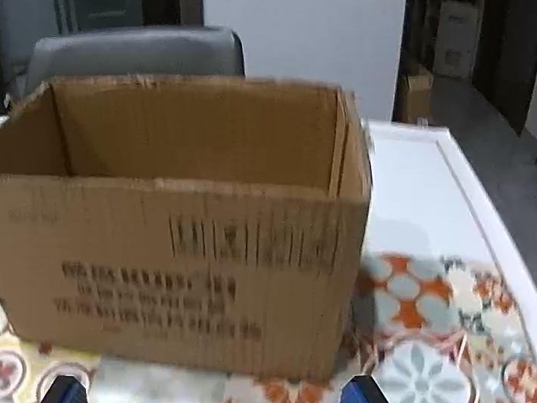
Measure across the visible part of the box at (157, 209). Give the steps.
Physical size ≈ 20.0 cm
Edges: (139, 357), (174, 78)
Apparent size = √((174 − 139)² + (357 − 78)²) = 281 px
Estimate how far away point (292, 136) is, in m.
0.333
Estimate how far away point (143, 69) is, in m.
0.672
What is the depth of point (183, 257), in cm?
23.6
